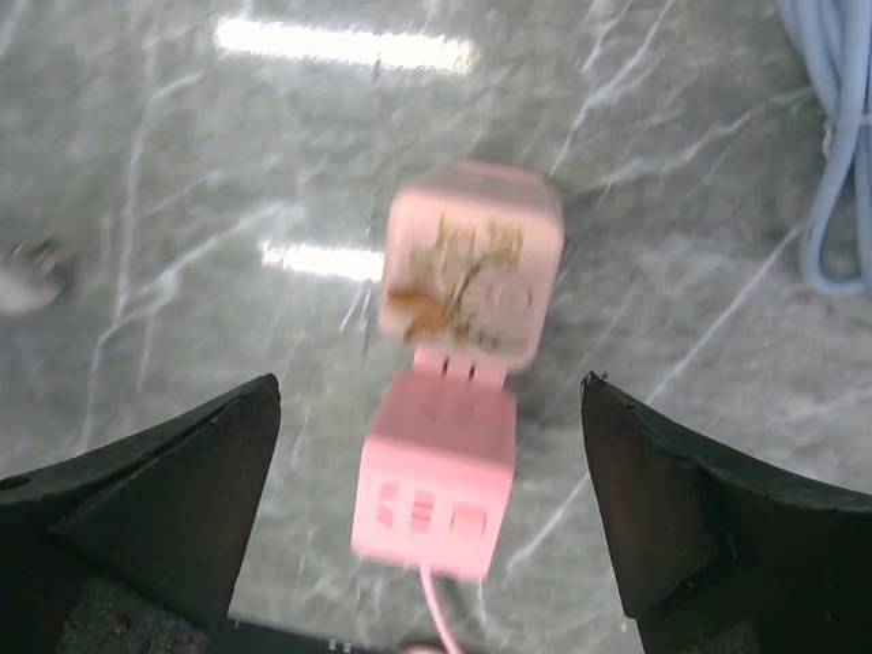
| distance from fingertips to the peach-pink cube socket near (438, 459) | 5.9 cm |
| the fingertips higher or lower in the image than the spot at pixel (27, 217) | lower |
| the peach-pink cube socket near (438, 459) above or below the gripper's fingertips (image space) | below |
